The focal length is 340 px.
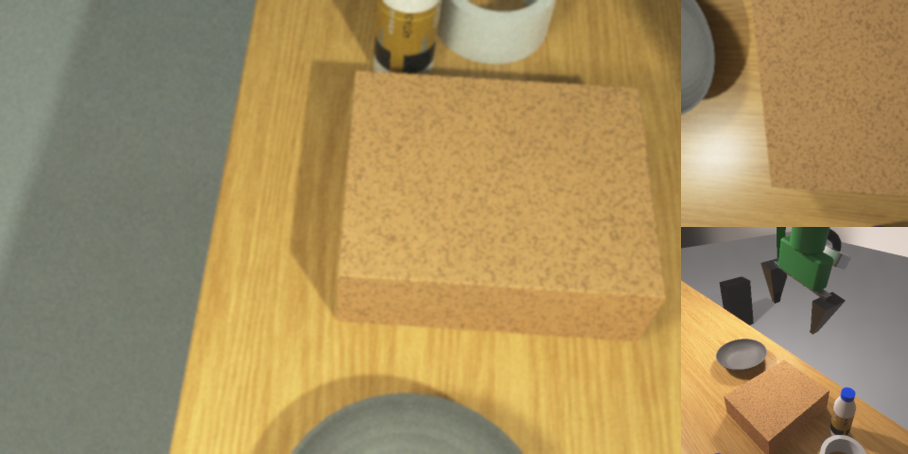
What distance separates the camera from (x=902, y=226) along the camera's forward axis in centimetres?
40.0

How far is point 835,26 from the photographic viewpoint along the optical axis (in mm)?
320

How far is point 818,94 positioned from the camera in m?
0.338

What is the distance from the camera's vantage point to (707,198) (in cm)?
49.3
